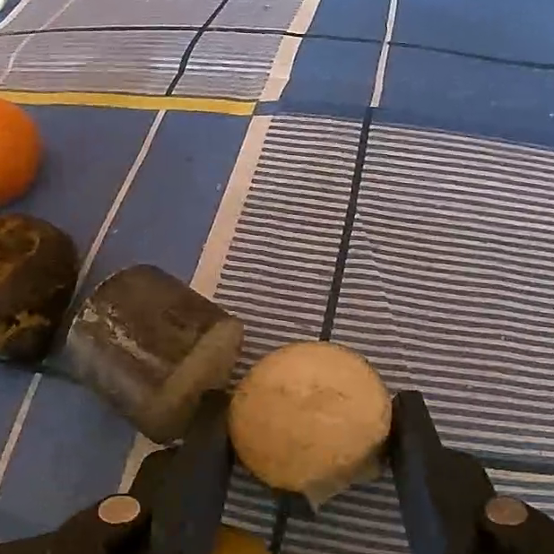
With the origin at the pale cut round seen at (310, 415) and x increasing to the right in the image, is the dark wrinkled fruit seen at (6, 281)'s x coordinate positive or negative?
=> negative
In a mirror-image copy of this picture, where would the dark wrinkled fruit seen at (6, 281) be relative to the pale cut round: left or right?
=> right
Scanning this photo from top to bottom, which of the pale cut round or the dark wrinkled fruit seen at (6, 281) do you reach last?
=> the pale cut round
